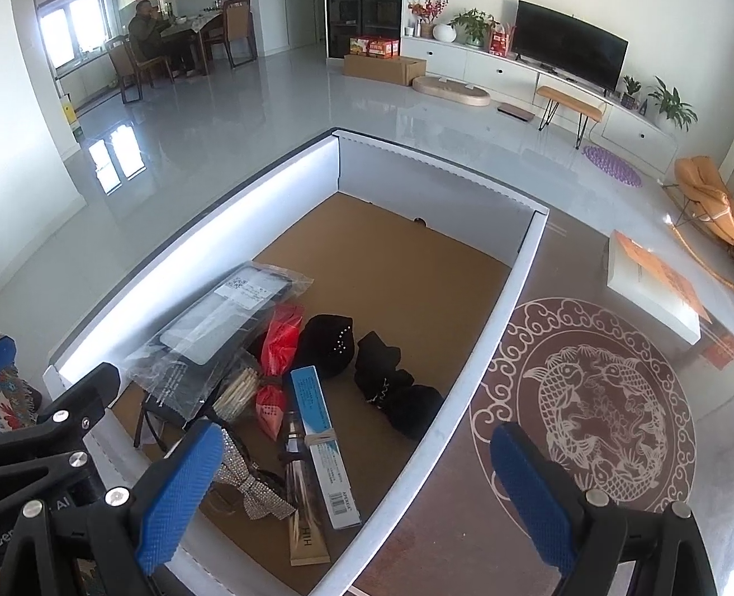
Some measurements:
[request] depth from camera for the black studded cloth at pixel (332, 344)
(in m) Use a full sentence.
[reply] Seen from the camera, the black studded cloth at pixel (332, 344) lies at a depth of 0.282 m.
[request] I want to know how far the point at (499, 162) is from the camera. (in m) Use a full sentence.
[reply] The camera sees the point at (499, 162) at a depth of 1.635 m.
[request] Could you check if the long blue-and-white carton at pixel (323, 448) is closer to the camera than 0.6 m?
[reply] yep
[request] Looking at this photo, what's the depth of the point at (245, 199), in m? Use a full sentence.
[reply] Along the camera's viewing axis, the point at (245, 199) is 0.323 m out.
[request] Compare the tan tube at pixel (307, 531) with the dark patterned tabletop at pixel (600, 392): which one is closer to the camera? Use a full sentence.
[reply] The tan tube at pixel (307, 531) and the dark patterned tabletop at pixel (600, 392) differ in depth, and the closer of them is the tan tube.
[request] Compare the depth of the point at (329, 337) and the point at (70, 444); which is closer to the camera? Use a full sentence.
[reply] Between the point at (70, 444) and the point at (329, 337), the nearer to the camera turns out to be the point at (70, 444).
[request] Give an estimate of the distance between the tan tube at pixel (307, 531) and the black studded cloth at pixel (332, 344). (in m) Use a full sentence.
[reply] distance from the tan tube at pixel (307, 531) to the black studded cloth at pixel (332, 344) is roughly 0.153 m
